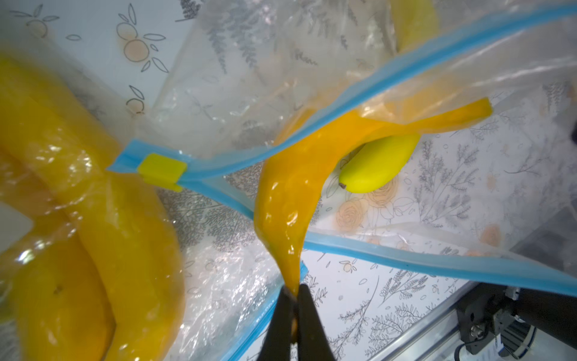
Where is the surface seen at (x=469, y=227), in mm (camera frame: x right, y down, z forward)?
(200, 51, 228)

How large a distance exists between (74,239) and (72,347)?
44 millimetres

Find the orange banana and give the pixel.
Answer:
(290, 193)

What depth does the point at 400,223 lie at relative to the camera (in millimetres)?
195

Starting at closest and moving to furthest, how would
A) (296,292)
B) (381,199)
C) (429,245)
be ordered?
(296,292) → (381,199) → (429,245)

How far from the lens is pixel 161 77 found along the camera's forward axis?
123mm

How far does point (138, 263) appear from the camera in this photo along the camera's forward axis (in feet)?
0.326

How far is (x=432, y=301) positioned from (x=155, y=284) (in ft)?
0.868

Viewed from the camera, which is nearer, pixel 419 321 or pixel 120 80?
pixel 120 80

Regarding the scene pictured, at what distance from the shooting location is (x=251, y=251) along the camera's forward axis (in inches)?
5.95

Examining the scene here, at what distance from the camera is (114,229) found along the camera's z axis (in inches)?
3.68

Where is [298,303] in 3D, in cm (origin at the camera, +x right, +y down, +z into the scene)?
(0.3, 4.6, 8.0)

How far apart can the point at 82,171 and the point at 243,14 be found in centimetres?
12.3

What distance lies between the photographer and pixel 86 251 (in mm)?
93

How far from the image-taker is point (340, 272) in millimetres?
179

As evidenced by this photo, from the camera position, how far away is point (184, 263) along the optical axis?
137 mm

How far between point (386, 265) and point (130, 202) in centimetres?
18.9
